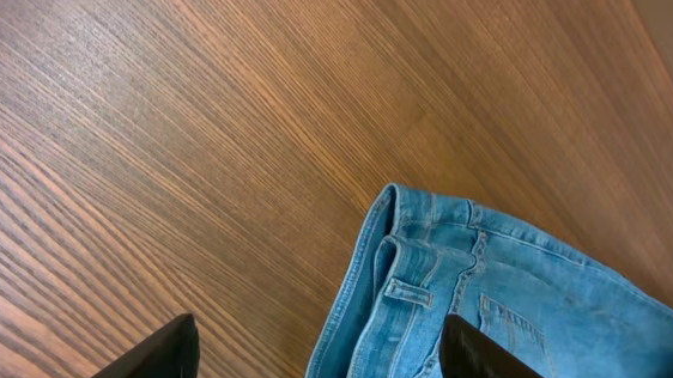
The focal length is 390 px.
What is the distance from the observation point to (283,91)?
0.277 m

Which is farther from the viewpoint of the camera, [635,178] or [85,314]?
[635,178]

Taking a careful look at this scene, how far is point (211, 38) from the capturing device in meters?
0.256

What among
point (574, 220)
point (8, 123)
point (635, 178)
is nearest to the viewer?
point (8, 123)

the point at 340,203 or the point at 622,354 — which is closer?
the point at 340,203

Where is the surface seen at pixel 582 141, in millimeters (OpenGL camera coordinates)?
(251, 48, -403)

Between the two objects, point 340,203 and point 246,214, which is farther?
point 340,203

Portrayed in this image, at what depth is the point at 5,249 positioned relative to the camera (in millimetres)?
215

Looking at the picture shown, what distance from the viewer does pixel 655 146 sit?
0.451 m

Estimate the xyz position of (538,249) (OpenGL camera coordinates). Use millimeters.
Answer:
(186, -56, -362)

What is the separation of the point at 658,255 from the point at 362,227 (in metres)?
0.395

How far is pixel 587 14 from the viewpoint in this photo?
39.7 centimetres

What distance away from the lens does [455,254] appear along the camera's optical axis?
1.062 feet

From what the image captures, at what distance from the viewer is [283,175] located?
279mm

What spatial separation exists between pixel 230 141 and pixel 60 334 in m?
0.159

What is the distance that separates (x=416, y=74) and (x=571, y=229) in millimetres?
236

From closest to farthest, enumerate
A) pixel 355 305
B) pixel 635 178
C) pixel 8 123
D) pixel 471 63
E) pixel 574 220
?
1. pixel 8 123
2. pixel 355 305
3. pixel 471 63
4. pixel 574 220
5. pixel 635 178

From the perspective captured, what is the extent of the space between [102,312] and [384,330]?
0.626 feet

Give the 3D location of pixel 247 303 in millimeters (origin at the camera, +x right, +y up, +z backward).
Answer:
(-64, -81, -272)

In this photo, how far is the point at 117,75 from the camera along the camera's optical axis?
235 millimetres

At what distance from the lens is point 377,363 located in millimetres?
282

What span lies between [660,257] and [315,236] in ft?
1.434
